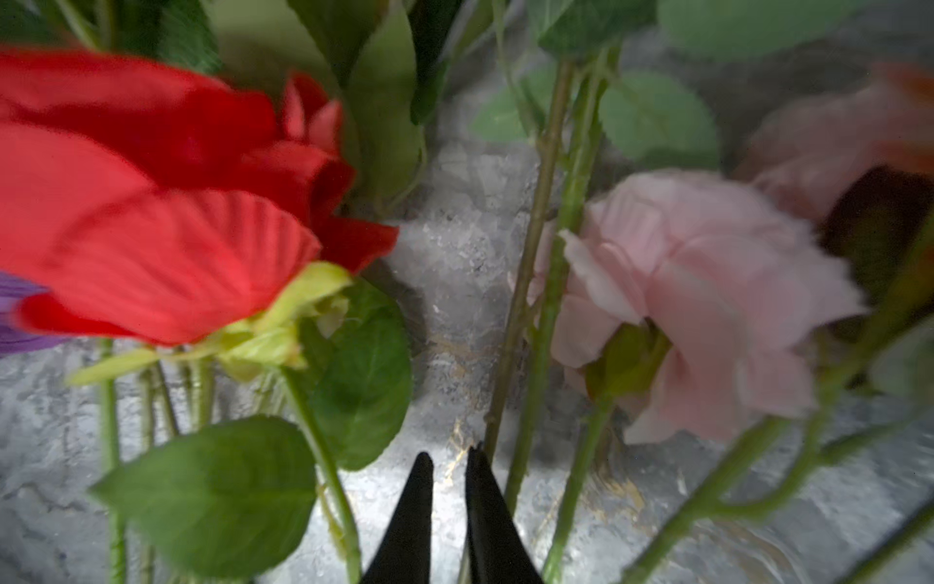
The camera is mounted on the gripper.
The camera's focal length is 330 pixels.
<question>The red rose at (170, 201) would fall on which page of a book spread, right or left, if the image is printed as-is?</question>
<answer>left</answer>
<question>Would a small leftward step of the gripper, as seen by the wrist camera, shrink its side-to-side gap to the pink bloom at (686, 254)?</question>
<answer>no</answer>
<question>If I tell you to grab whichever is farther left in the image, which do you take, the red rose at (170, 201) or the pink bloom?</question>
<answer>the red rose</answer>
